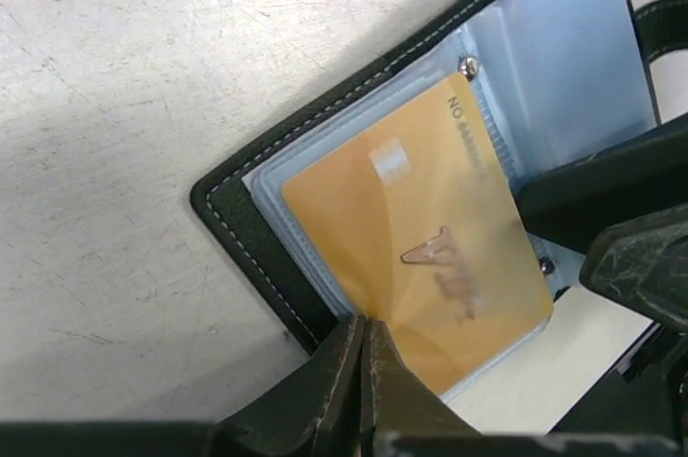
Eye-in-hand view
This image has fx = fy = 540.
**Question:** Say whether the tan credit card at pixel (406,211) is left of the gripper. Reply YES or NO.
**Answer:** NO.

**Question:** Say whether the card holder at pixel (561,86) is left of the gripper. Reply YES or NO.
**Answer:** NO.

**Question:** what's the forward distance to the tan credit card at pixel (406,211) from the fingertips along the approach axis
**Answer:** 2.5cm in the pointing direction.

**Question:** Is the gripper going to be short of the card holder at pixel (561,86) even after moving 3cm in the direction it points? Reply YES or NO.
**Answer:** YES.

